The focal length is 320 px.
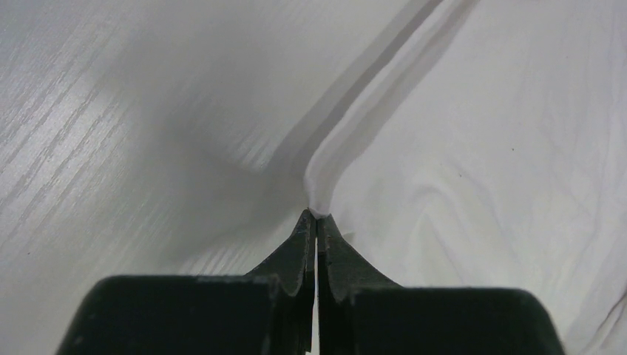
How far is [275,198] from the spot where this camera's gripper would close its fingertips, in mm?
22

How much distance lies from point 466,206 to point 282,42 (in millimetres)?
167

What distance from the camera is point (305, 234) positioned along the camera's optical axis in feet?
0.360

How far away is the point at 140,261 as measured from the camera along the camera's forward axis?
0.132 metres

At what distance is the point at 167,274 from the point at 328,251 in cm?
8.4

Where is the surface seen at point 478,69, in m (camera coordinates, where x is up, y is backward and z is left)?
(0.070, -0.199, -0.100)

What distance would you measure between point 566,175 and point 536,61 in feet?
0.394

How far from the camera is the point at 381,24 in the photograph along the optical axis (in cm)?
15.9

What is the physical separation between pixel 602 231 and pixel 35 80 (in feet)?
1.600

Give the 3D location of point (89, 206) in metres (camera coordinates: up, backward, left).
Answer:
(-0.010, -0.119, 0.087)

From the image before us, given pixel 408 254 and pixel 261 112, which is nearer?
pixel 261 112

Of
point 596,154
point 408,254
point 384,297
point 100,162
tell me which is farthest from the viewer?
point 596,154

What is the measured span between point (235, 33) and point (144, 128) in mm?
52

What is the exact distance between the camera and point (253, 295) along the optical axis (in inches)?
1.32

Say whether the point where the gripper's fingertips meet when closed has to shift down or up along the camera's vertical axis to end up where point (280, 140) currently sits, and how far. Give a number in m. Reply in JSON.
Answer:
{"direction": "up", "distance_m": 0.036}

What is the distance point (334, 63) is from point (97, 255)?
0.130 m

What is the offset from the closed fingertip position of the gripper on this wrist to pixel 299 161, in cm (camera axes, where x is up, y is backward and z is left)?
(2.7, -0.7, 0.8)

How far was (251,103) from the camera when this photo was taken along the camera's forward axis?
13.8cm

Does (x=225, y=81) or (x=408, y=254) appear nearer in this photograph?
(x=225, y=81)

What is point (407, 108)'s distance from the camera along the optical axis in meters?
0.179

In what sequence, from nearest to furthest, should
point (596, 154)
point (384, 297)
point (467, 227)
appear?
1. point (384, 297)
2. point (467, 227)
3. point (596, 154)

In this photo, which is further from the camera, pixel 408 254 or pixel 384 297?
pixel 408 254

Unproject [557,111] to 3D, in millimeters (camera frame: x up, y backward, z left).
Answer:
(55, -252, -190)

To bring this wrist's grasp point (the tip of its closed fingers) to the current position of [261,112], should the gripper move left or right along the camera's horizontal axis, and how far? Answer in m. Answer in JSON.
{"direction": "left", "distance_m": 0.024}

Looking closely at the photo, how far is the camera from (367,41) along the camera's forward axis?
15.8 cm

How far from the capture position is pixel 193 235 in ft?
0.460

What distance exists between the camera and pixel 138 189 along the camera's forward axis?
12.6cm
